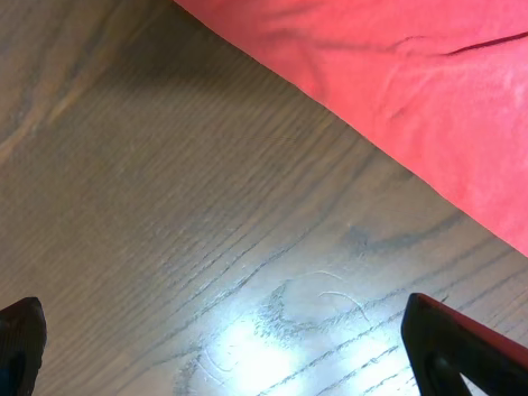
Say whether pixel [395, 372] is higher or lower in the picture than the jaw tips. Lower.
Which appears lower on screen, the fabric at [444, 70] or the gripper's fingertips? The gripper's fingertips.
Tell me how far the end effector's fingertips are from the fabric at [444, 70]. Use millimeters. 205 mm.
